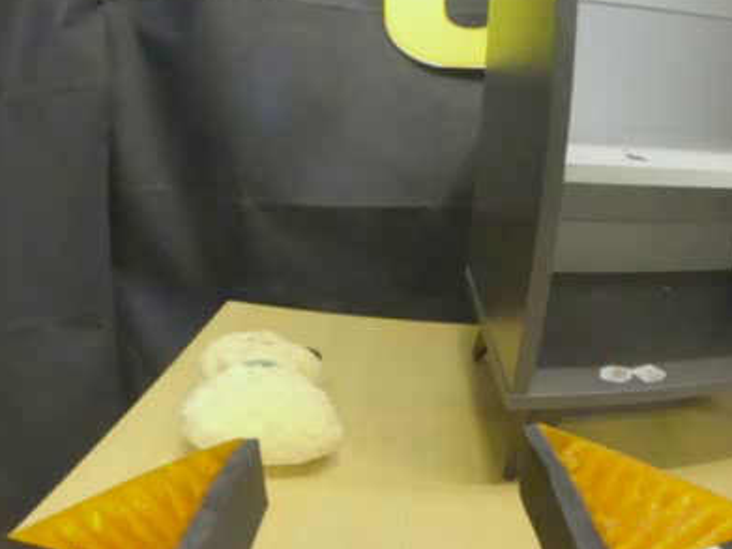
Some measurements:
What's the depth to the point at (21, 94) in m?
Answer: 0.808
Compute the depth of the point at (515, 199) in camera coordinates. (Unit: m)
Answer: 0.518
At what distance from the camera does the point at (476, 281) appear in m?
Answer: 0.696
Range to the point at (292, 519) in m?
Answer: 0.487
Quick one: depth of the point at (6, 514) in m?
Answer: 0.858
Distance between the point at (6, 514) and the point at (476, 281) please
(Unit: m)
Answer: 0.929
